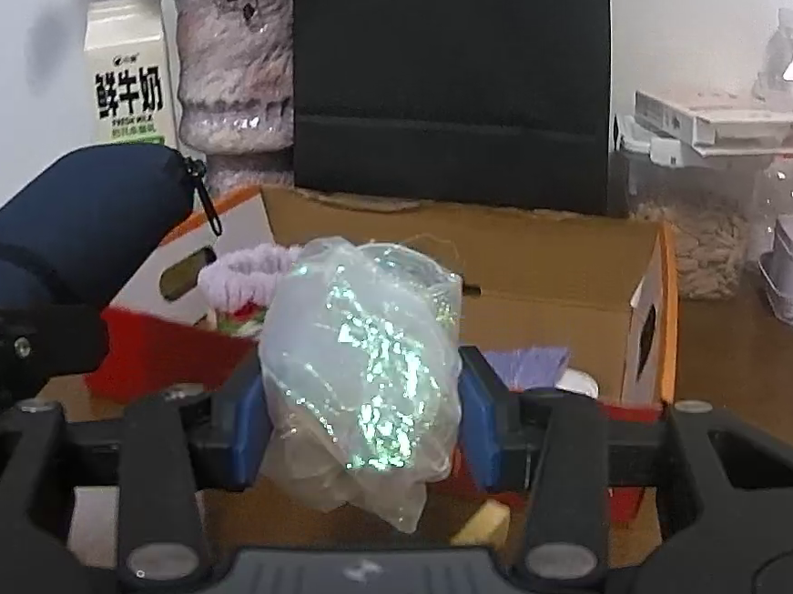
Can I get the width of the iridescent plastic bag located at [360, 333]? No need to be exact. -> I'd put it at 4 cm.
